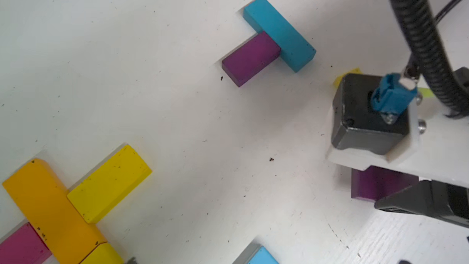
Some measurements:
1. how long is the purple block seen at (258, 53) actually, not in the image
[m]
0.06
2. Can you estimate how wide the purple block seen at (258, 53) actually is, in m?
0.03
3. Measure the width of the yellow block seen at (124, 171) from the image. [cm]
3
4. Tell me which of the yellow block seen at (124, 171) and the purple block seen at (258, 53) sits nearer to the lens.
yellow block
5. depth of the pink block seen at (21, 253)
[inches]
8
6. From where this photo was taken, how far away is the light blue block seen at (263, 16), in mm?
290
